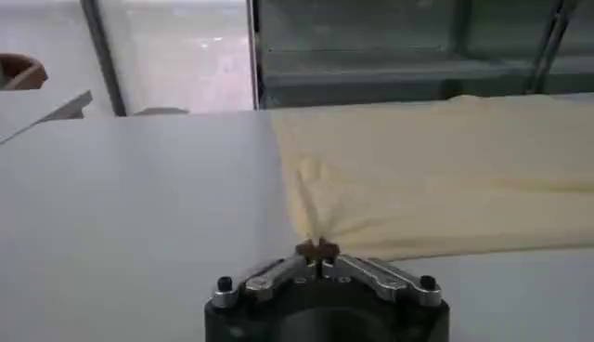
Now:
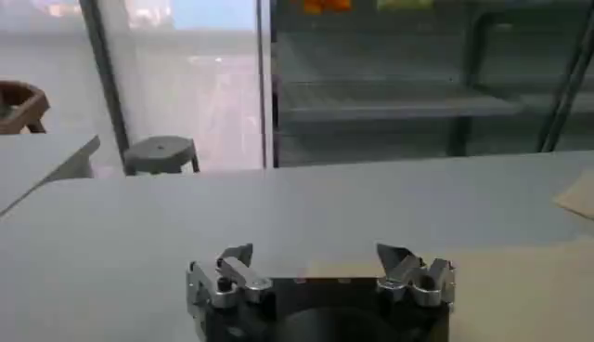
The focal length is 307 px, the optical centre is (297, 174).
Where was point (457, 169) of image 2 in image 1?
[411, 110]
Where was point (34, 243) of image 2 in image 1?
[30, 159]
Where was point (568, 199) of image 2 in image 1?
[502, 129]
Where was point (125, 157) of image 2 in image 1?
hidden
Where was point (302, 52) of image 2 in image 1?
[290, 21]
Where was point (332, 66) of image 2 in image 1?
[321, 35]
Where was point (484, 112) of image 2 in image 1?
[467, 77]
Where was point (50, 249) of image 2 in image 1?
[43, 163]
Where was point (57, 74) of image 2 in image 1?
[53, 48]
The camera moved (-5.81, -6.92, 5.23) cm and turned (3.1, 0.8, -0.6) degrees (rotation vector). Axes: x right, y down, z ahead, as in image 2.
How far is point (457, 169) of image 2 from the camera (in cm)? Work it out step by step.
In image 1: (411, 110)
Lens distortion: small
With the camera's turn undone = (411, 110) rotated by (-3.1, -0.8, 0.6) degrees = (406, 129)
Disparity in x = 406 - 457 = -51 px
Pixels from centre = 406 - 297 = 109 px
Depth = (focal length * move right - pixels from centre * move ahead) / disparity = (307 * (-5.81) - 109 * 5.23) / (-51) = (-1783.67 - 570.07) / (-51) = -2353.74 / (-51) = 46.2 cm
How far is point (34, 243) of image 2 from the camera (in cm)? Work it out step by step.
In image 1: (30, 159)
Lens distortion: small
With the camera's turn undone = (30, 159) rotated by (-3.1, -0.8, 0.6) degrees = (23, 173)
Disparity in y = 173 - 243 = -70 px
Pixels from centre = 173 - 174 = -1 px
Depth = (focal length * move down - pixels from centre * move ahead) / disparity = (307 * (-6.92) - (-1) * 5.23) / (-70) = (-2124.44 - (-5.23)) / (-70) = -2119.21 / (-70) = 30.3 cm
